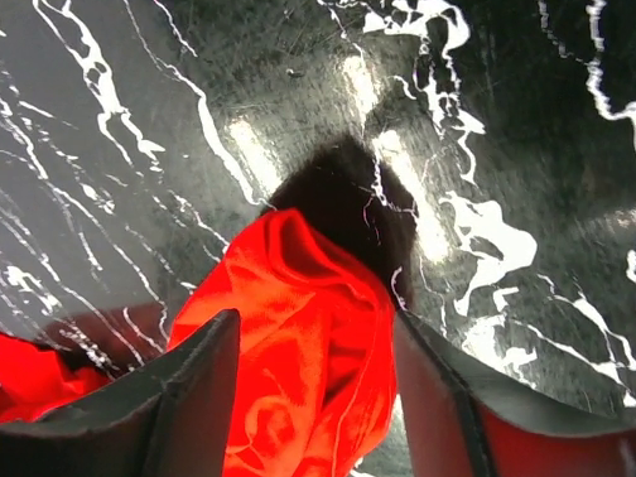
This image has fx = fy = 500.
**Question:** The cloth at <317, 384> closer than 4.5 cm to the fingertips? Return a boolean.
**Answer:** False

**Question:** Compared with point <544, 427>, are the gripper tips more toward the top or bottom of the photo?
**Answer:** Top

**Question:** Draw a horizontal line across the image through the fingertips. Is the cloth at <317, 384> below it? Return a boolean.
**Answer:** True

